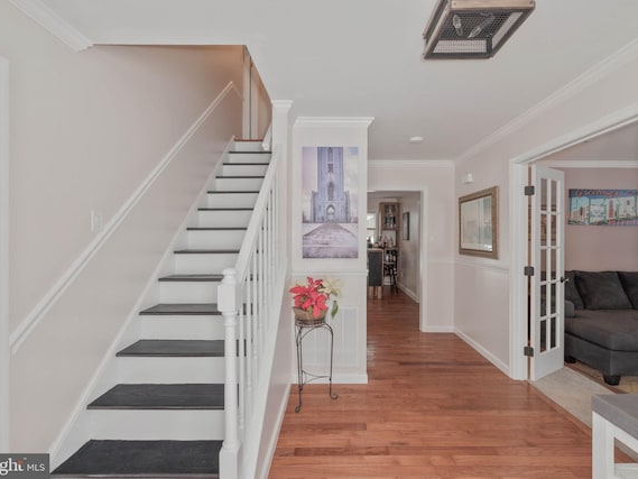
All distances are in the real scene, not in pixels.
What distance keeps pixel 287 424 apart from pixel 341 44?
2.42m

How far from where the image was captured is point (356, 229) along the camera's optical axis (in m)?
3.05

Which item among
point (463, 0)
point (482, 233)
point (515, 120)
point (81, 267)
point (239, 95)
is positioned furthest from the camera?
point (239, 95)

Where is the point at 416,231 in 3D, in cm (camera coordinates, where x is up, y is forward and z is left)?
(16, 685, -200)

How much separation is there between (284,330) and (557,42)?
2.45 metres

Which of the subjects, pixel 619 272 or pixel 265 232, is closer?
pixel 265 232

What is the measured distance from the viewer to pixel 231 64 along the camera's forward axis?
4.13 meters

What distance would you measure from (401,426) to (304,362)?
1.04 metres

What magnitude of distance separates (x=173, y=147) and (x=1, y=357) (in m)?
1.80

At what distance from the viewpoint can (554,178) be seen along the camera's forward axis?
3191mm

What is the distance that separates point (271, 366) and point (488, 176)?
2.98m

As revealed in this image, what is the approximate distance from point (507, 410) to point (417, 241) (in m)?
4.31

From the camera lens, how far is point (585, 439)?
216 cm

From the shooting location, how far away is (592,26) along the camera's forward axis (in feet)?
5.24

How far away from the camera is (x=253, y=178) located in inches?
135

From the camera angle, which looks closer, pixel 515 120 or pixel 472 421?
pixel 472 421

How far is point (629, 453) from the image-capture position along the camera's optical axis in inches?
78.8

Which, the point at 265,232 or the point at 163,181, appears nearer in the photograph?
the point at 265,232

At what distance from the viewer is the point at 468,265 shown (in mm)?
4150

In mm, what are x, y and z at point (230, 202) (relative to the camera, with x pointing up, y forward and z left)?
(351, 3249, 834)

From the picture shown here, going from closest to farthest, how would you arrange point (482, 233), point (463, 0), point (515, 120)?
point (463, 0), point (515, 120), point (482, 233)

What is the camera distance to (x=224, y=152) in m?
3.81

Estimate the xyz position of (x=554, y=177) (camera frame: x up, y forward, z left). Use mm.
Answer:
(594, 3189, -2271)
